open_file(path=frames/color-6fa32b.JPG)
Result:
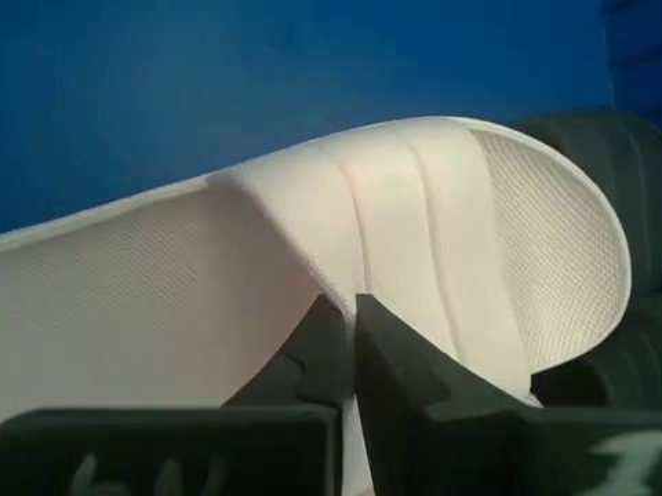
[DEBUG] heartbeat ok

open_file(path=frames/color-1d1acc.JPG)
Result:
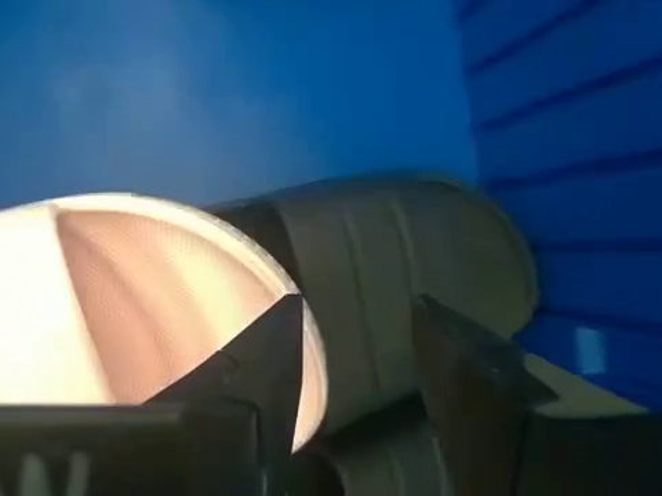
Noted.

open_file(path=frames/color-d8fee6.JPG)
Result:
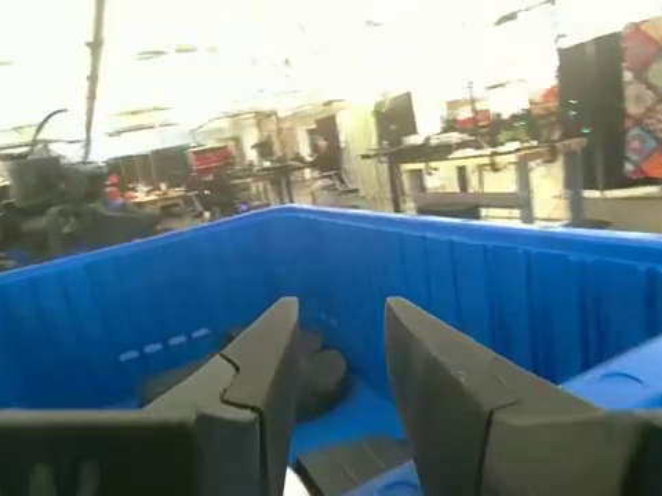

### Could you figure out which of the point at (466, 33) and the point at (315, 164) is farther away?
The point at (315, 164).

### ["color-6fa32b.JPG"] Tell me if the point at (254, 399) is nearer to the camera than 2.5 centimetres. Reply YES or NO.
NO.

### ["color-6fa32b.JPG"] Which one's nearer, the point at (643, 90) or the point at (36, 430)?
The point at (36, 430).

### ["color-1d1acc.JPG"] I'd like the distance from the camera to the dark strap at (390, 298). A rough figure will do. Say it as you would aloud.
Sixteen centimetres.

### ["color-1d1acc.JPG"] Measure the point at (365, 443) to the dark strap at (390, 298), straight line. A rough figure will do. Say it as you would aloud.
Five centimetres.

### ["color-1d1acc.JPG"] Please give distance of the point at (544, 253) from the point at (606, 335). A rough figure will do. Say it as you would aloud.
Four centimetres.

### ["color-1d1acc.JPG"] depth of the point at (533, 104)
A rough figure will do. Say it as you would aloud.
Nineteen centimetres.

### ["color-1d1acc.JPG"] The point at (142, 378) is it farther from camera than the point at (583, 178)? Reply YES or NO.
NO.

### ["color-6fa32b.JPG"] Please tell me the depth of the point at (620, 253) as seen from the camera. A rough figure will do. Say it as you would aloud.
Sixteen centimetres.

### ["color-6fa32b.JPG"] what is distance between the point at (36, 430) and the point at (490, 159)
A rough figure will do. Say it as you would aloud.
Fourteen centimetres.

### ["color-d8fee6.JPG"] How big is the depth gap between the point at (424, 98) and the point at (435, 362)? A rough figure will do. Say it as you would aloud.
Four hundred fourteen centimetres.

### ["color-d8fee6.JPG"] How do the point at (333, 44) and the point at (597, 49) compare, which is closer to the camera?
The point at (597, 49).

